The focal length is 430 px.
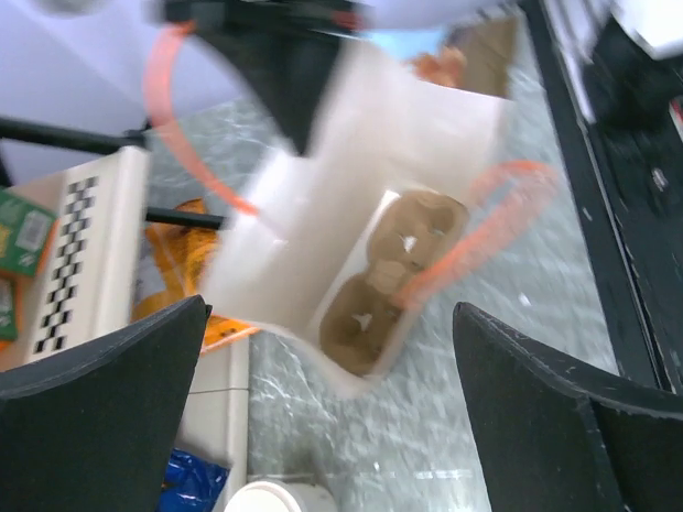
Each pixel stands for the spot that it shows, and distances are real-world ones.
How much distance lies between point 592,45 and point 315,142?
0.324m

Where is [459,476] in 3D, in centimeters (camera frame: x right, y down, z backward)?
(12.1, 22.6, -43.6)

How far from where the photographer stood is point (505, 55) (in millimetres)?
566

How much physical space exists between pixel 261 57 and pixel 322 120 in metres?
0.070

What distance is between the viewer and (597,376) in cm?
8.5

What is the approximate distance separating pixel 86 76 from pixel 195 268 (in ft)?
1.394

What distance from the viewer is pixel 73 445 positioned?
3.09 inches

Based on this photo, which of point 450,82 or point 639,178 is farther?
point 450,82

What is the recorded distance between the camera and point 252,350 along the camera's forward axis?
0.576 m

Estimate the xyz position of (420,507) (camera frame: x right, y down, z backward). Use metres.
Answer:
(0.082, 0.260, -0.439)

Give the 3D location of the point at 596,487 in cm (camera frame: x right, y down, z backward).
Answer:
(4.0, 3.6, -6.6)

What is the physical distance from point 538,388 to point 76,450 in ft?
0.291

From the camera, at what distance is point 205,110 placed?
2.579 ft

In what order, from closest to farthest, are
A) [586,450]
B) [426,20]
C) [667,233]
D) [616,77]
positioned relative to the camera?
[586,450] < [616,77] < [667,233] < [426,20]

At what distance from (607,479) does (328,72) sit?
0.857 ft

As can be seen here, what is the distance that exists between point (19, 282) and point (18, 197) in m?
0.086

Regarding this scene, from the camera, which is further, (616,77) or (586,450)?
(616,77)

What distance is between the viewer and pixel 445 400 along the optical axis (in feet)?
1.529

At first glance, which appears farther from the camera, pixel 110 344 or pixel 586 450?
pixel 110 344

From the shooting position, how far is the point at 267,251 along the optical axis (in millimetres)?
306

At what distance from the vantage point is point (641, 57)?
1.211 feet

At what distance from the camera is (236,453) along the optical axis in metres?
0.511

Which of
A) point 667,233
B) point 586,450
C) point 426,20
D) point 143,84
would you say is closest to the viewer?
point 586,450
